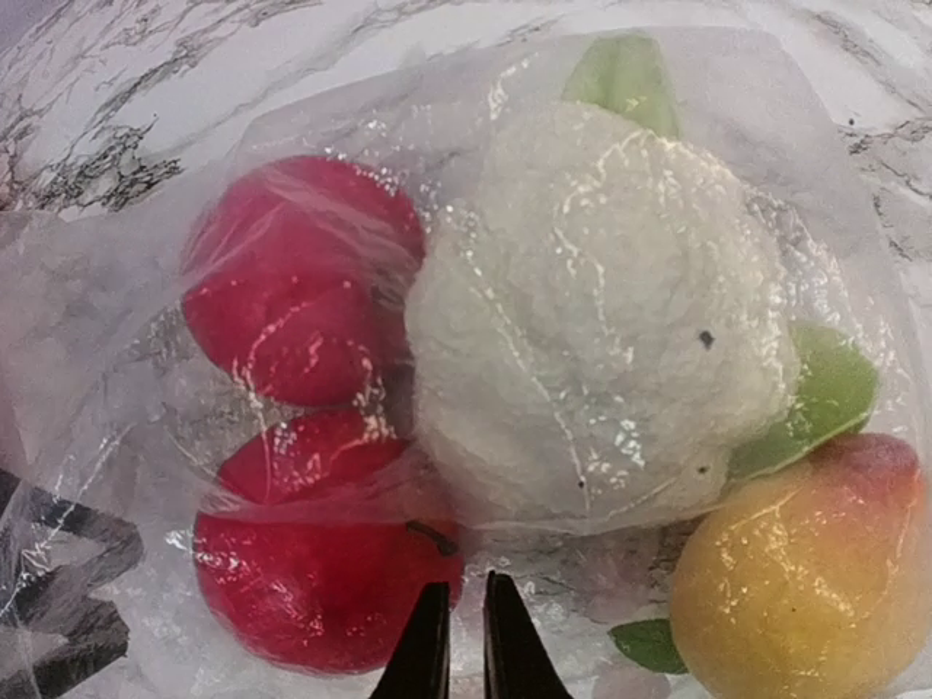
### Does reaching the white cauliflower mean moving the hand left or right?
For the white cauliflower, it's right.

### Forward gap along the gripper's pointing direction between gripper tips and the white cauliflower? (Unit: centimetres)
2.7 cm more.

